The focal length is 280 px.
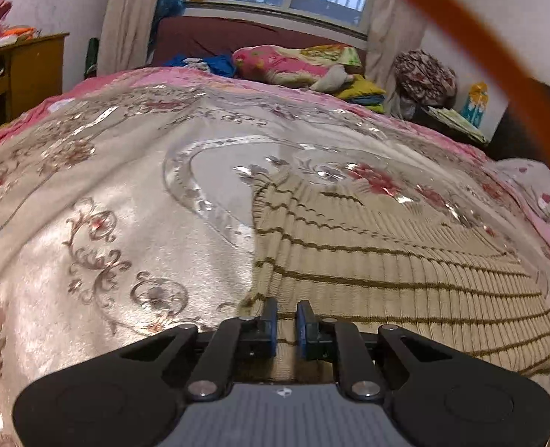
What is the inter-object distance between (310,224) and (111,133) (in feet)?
1.20

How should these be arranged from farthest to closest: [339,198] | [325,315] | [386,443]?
[339,198] > [325,315] > [386,443]

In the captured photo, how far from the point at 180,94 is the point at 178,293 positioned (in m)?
0.63

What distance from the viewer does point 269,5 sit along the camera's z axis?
1699 mm

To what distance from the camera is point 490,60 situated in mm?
1252

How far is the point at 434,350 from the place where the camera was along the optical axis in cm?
7.1

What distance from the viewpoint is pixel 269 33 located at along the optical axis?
1.67 meters

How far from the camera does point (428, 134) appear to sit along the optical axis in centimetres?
109.0

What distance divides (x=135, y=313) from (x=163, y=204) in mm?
121

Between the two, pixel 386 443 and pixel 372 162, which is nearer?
pixel 386 443

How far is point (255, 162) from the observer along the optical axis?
362 millimetres

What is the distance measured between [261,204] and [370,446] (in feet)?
0.70

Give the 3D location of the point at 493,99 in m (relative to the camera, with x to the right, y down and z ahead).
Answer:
(1.444, -0.872, 1.295)

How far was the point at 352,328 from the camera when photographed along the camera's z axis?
0.09 meters

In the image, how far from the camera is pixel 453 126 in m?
1.32

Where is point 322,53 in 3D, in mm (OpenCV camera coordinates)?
(308, -1162, 1624)

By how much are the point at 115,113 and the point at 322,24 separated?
195.1 cm

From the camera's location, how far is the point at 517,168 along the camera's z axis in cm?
72.5

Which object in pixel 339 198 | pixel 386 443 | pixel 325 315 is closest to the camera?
pixel 386 443

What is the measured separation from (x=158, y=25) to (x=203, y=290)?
229.0 centimetres

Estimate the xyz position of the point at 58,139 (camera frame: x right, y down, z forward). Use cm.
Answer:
(-35.1, -14.3, 33.7)

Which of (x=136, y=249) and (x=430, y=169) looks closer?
(x=136, y=249)

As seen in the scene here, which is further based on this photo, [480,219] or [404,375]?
[480,219]
